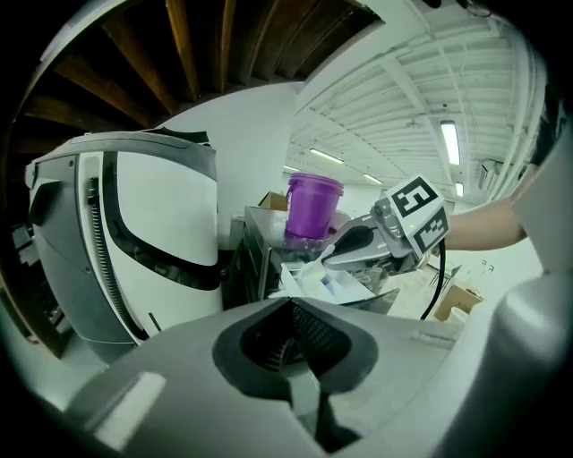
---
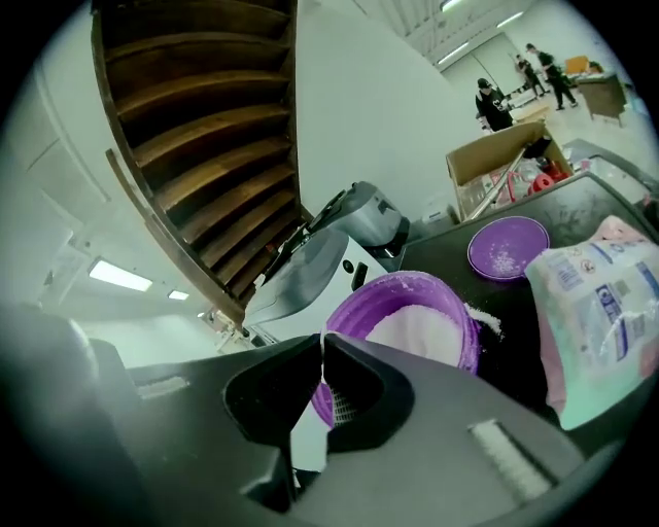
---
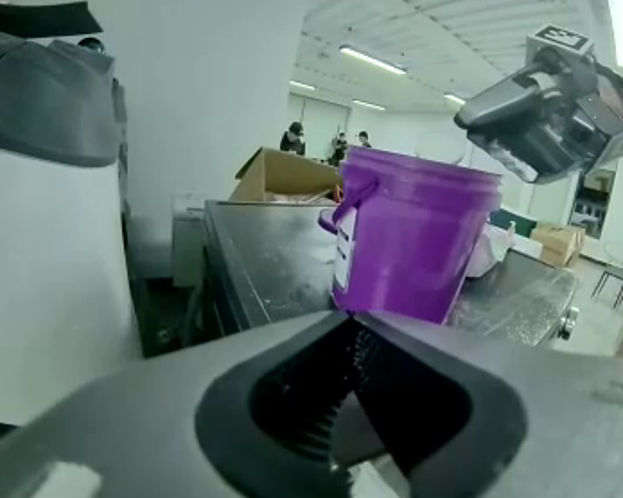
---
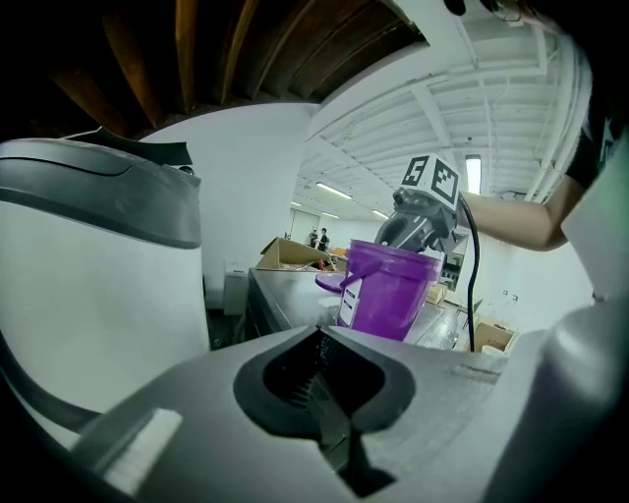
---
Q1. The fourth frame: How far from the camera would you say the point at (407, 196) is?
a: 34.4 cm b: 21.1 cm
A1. b: 21.1 cm

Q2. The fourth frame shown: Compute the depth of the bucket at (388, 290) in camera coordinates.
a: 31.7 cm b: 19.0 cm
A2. b: 19.0 cm

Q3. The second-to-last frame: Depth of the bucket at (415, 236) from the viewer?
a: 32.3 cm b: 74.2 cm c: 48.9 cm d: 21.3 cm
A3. d: 21.3 cm

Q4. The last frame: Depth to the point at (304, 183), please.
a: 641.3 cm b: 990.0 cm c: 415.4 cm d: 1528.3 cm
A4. c: 415.4 cm

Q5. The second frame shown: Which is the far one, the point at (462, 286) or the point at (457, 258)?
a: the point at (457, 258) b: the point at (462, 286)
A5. a: the point at (457, 258)

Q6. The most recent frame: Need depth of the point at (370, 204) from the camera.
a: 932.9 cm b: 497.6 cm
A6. b: 497.6 cm

